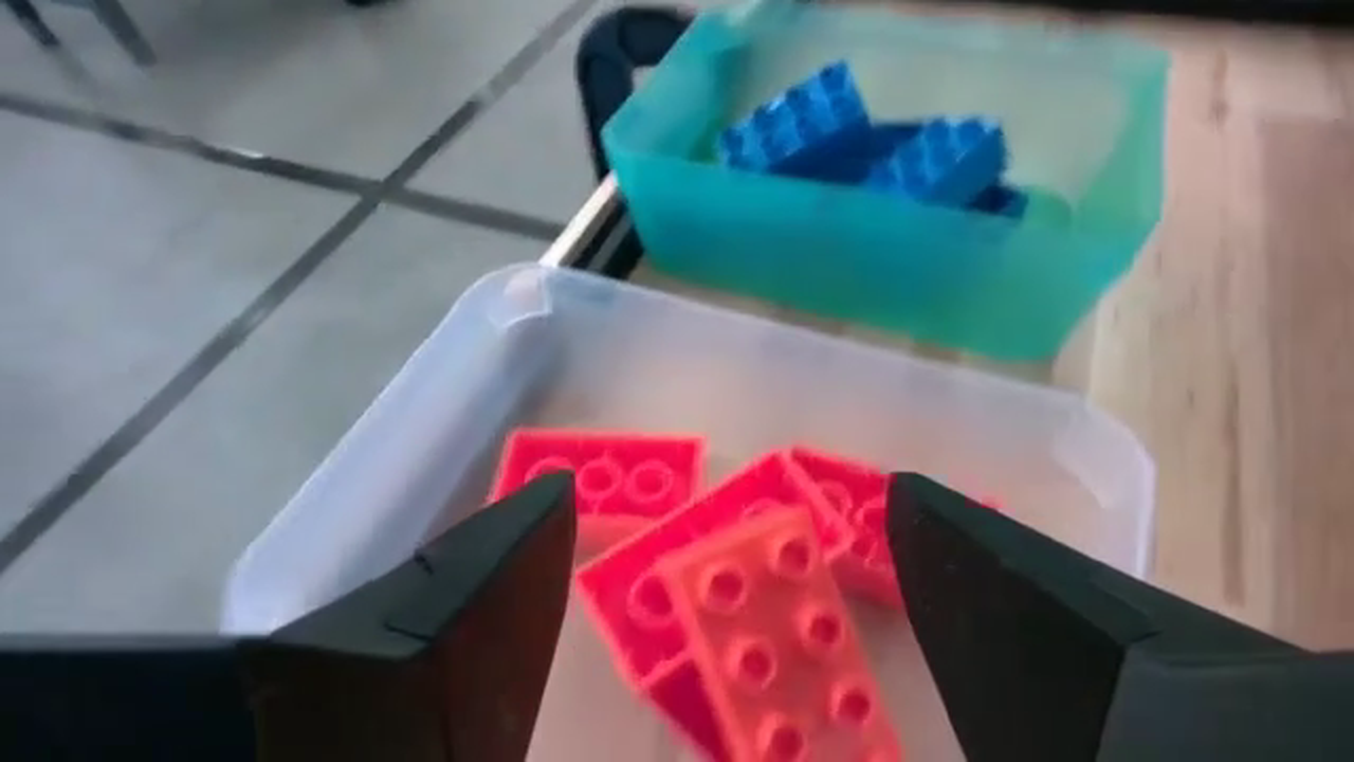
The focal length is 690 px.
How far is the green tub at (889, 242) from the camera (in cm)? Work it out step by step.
True size ≈ 17.8 cm
Opposite edges: (606, 146), (1159, 206)
Size in the image = √((1159 − 606)² + (206 − 146)²) = 556 px
Depth = focal length × true size ÷ size in the image = 690 × 17.8 ÷ 556 = 22.1 cm
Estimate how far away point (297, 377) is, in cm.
145.8
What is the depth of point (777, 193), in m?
0.23
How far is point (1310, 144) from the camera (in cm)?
30.5
